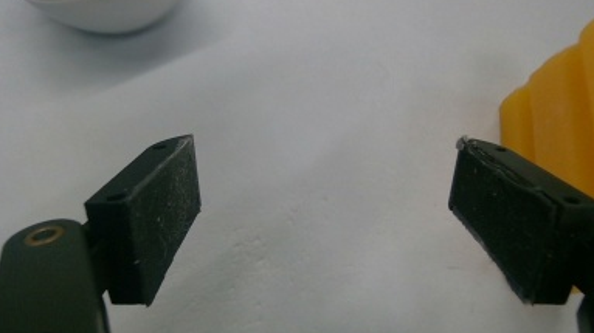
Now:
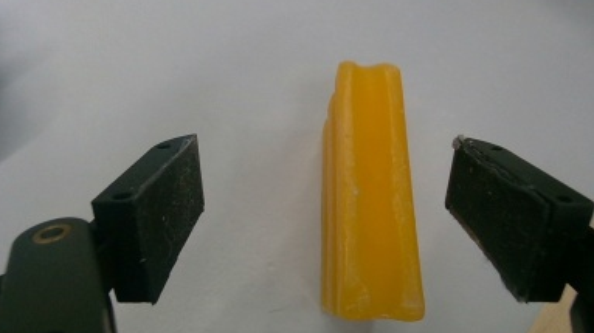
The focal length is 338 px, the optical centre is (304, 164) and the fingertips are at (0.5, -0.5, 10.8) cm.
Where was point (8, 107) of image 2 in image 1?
[193, 10]
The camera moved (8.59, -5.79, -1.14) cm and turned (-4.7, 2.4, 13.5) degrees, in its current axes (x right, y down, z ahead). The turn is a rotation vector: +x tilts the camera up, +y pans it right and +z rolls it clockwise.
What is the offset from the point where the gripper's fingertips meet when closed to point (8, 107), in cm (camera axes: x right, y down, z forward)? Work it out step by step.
Same point in image 1: (193, 10)
Lens distortion: small
With the camera's turn undone = (193, 10) rotated by (4.7, -2.4, -13.5) degrees = (134, 7)
Parallax in x = 134 - 8 = 126 px
Pixels from centre = 134 - 304 = -170 px
Depth = (focal length * move right - pixels from centre * move ahead) / parallax = (338 * 8.59 - (-170) * (-1.14)) / 126 = (2903.42 - 193.8) / 126 = 2709.62 / 126 = 21.5 cm
Right of the camera: about -19.0 cm
Down from the camera: about -3.7 cm
Offset = (right, down, depth) - fingertips = (-19.0, -3.7, 21.5) - (0.5, -0.5, 10.8) = (-19.5, -3.2, 10.7) cm
Between the fingers? no
